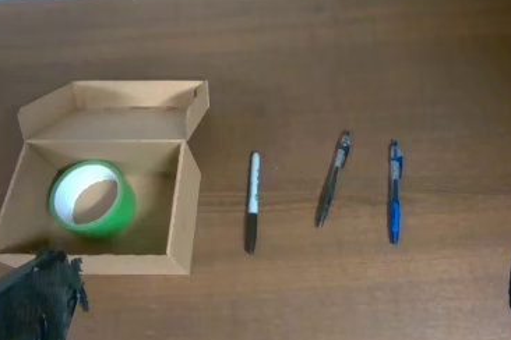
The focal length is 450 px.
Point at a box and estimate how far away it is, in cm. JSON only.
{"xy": [122, 123], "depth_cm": 59.0}
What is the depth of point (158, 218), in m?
0.58
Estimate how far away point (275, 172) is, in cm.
61.7
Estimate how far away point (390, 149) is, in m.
0.63
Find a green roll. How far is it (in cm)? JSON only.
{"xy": [87, 173], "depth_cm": 57.9}
